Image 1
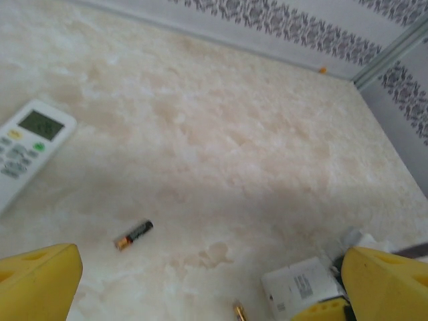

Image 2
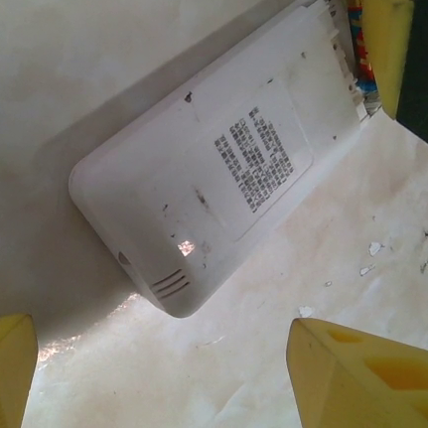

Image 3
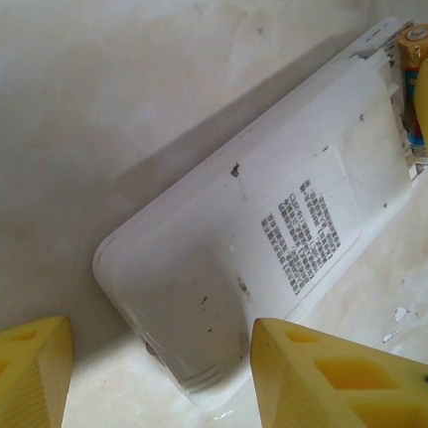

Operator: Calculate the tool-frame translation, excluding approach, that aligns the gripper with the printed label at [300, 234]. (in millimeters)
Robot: right: 35, up: 18
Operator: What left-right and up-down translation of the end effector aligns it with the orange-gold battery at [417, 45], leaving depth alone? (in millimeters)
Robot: right: 73, up: 61
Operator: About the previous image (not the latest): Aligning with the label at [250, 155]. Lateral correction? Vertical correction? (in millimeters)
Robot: right: 25, up: 32
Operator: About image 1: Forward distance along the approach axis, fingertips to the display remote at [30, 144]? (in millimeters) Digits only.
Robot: 181
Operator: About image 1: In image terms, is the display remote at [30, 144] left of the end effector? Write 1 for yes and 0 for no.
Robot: 1
